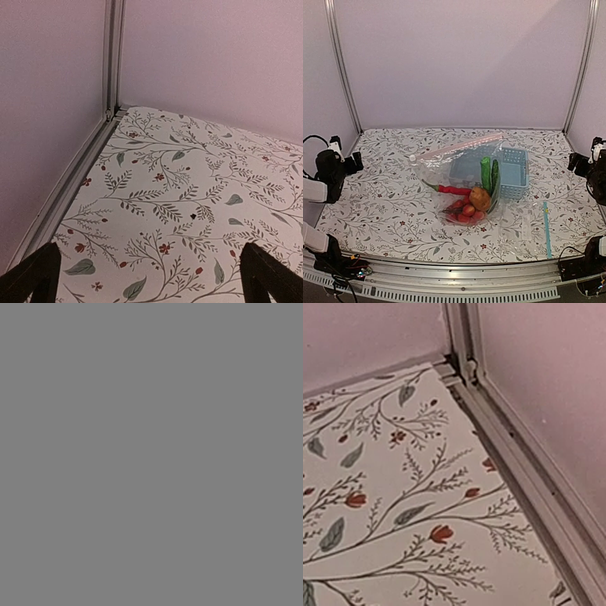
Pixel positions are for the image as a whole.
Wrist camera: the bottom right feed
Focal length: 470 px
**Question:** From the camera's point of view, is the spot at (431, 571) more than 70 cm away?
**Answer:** nope

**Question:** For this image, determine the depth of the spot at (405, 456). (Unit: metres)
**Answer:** roughly 0.376 m

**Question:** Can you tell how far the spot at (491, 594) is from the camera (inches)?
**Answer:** roughly 10.7 in

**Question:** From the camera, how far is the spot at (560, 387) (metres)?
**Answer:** roughly 0.355 m

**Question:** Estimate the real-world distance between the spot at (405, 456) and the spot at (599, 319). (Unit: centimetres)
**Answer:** roughly 18.5 cm

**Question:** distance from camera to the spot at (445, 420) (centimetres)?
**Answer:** roughly 40.4 cm

